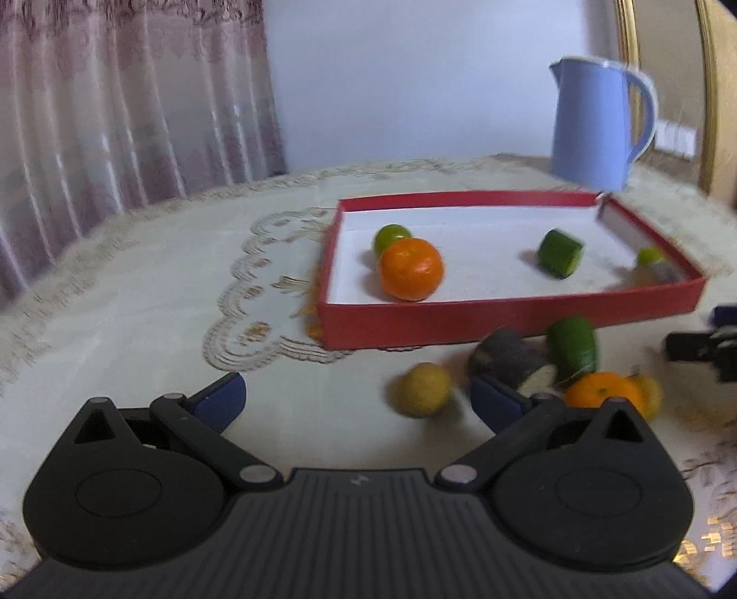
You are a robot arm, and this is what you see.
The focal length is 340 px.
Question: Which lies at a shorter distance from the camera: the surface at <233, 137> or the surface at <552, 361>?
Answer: the surface at <552, 361>

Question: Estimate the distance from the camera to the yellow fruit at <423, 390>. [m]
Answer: 0.151m

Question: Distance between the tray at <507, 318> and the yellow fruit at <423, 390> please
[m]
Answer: 0.073m

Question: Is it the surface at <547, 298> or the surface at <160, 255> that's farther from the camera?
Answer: the surface at <160, 255>

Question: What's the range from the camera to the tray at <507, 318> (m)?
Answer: 0.186m

